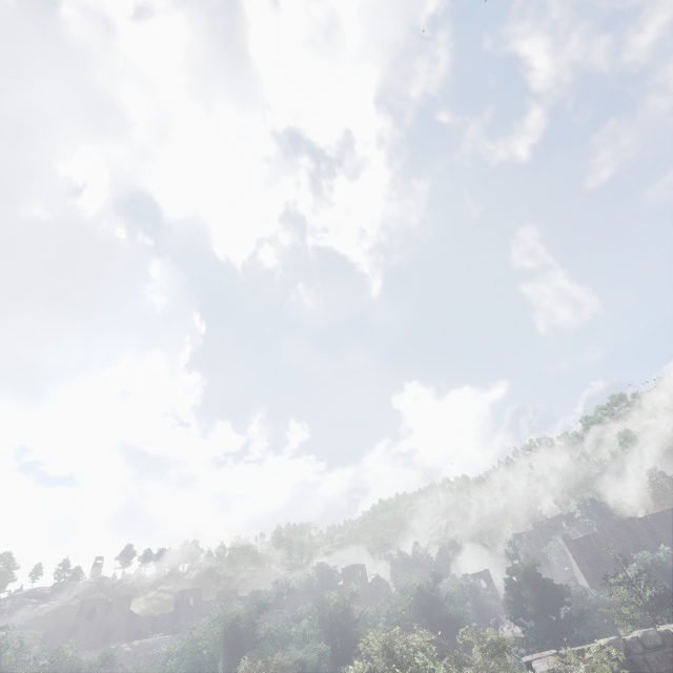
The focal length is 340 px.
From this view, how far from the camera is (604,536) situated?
49281mm

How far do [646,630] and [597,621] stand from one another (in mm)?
28445

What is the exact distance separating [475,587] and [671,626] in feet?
205

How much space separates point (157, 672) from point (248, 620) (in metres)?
8.16

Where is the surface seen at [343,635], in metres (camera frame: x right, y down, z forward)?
(0.74, 32.23, 36.25)

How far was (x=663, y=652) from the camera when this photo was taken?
11203mm

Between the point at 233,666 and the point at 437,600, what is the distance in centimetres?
2279

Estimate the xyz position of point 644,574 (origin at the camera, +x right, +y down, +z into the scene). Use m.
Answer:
(15.95, 12.35, 17.45)

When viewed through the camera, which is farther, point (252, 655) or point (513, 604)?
point (252, 655)

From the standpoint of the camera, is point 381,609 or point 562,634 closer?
point 562,634

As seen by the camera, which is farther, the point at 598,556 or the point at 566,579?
the point at 566,579

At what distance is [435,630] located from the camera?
3712 cm

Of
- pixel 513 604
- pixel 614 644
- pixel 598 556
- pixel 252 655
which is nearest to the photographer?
pixel 614 644

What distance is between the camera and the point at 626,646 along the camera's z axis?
11.6m

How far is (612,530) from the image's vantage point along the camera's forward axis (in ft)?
163

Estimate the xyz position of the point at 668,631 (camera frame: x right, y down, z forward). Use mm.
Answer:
(11269, 10019, 11430)

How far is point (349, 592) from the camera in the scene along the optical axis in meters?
38.1

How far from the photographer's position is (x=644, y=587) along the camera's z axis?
18.3 meters

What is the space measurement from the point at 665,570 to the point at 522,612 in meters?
29.6

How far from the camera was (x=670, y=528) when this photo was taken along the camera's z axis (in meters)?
53.8

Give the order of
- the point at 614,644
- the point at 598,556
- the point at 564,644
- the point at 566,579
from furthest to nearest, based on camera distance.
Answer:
the point at 566,579
the point at 598,556
the point at 564,644
the point at 614,644

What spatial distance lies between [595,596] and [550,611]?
2713 cm

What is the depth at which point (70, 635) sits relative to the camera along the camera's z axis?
7925 cm
